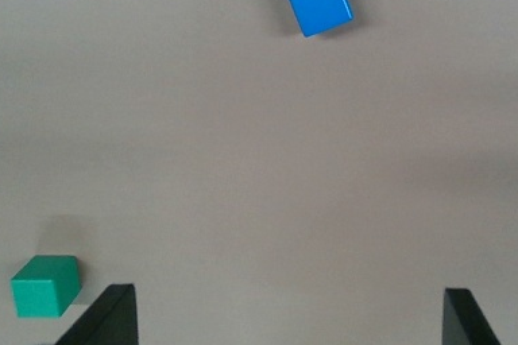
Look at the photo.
Fingertips to the blue block seen at [320, 2]: how far in inches? Digits only. 13.8
